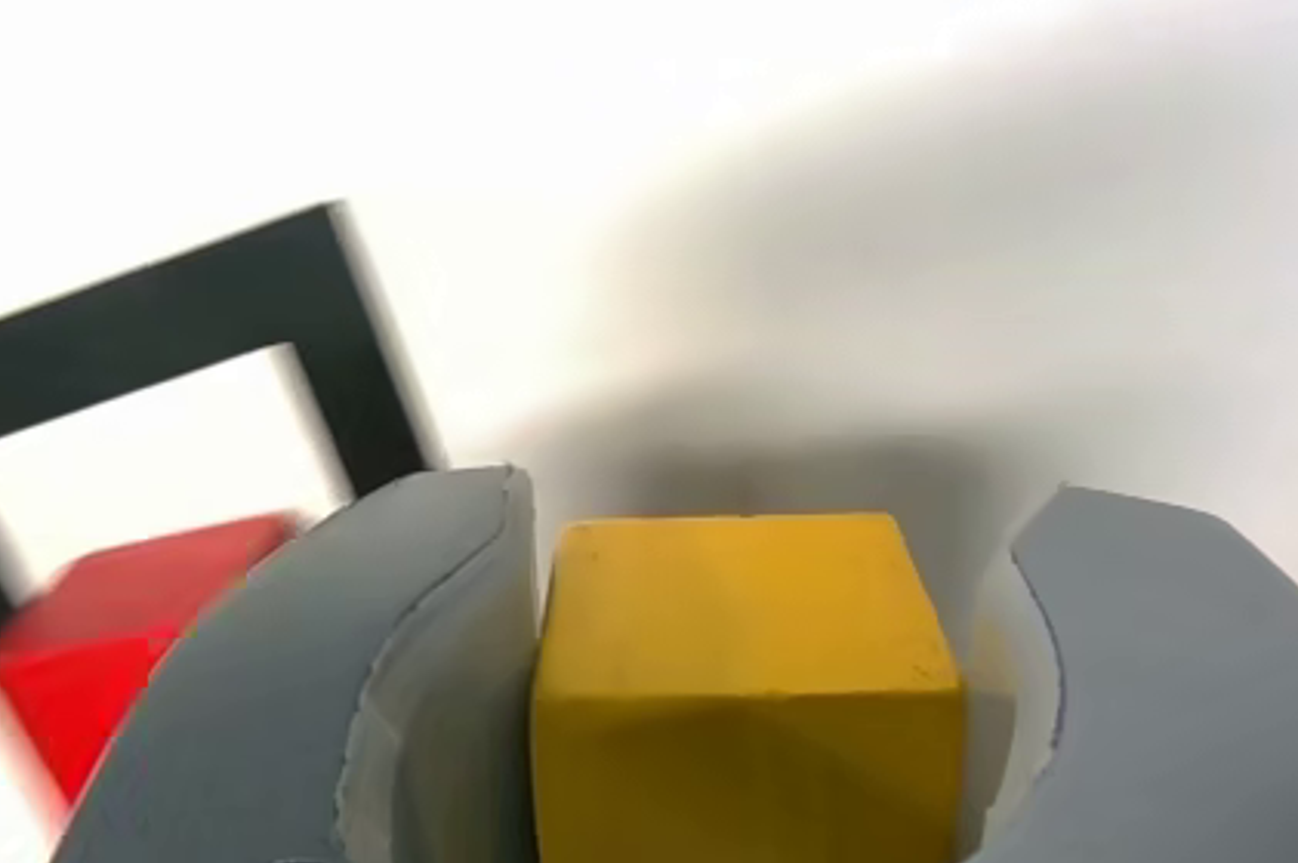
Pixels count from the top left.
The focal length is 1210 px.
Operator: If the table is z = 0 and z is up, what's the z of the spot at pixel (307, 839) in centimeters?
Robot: 13 centimeters.
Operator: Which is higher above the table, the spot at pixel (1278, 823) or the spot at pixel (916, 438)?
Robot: The spot at pixel (1278, 823).
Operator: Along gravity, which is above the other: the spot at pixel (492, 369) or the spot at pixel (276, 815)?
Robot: The spot at pixel (276, 815).
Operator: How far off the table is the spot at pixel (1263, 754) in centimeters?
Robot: 13 centimeters.
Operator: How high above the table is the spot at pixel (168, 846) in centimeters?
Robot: 13 centimeters.
